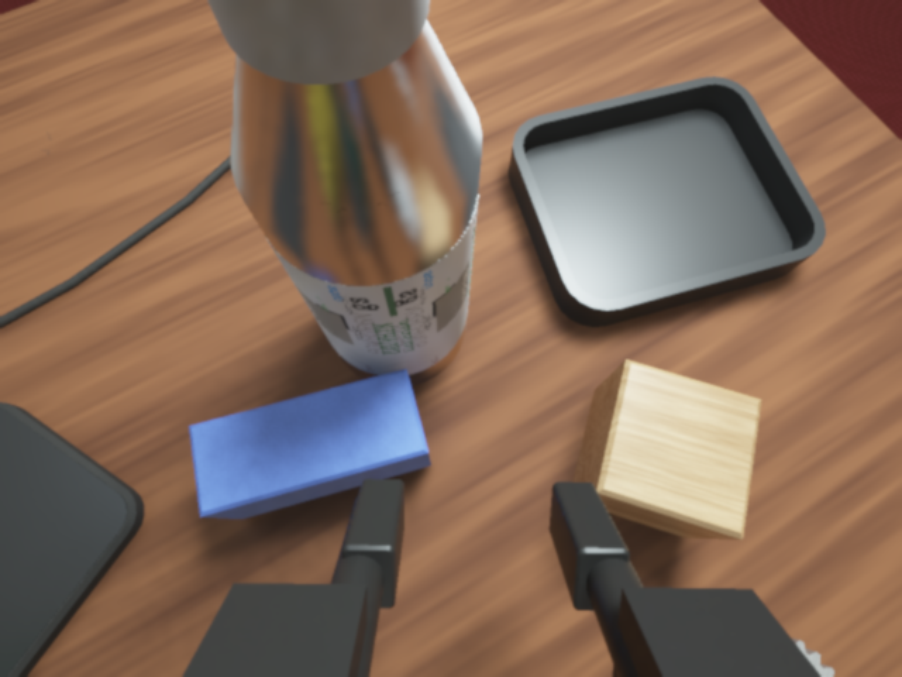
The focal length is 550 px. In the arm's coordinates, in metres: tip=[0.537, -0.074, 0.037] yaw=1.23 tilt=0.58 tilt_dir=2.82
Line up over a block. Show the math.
Block: pixel (307, 447)
Going straight down, the gripper lands at: (466, 515)
Offset right in the image ≈ -0.045 m
Offset up in the image ≈ 0.016 m
Image right, in the arm's axes = (cos(yaw), sin(yaw)) = (cos(1.23), sin(1.23)) = (0.334, 0.942)
Image up, in the arm's axes = (-sin(yaw), cos(yaw)) = (-0.942, 0.334)
Move = offset right × image right + offset up × image up = -0.045 × (0.334, 0.942) + 0.016 × (-0.942, 0.334) = (-0.030, -0.037) m
Target = tip + move = (0.537, -0.074) + (-0.030, -0.037) = (0.507, -0.111) m
Length of the move = √((-0.030)² + (-0.037)²) = 0.048 m
Lined up before moving (within 0.02 m)? 0.048 ≥ 0.02, so no
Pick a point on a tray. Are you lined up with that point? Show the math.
Tray: pixel (660, 200)
Going straight down, the gripper lands at: (466, 515)
Offset right in the image ≈ 0.075 m
Offset up in the image ≈ 0.116 m
Image right, in the arm's axes = (cos(yaw), sin(yaw)) = (cos(1.23), sin(1.23)) = (0.334, 0.942)
Image up, in the arm's axes = (-sin(yaw), cos(yaw)) = (-0.942, 0.334)
Move = offset right × image right + offset up × image up = 0.075 × (0.334, 0.942) + 0.116 × (-0.942, 0.334) = (-0.084, 0.109) m
Target = tip + move = (0.537, -0.074) + (-0.084, 0.109) = (0.453, 0.035) m
Length of the move = √((-0.084)² + 0.109²) = 0.138 m
Lined up (within 0.02 m)? 0.138 ≥ 0.02, so no
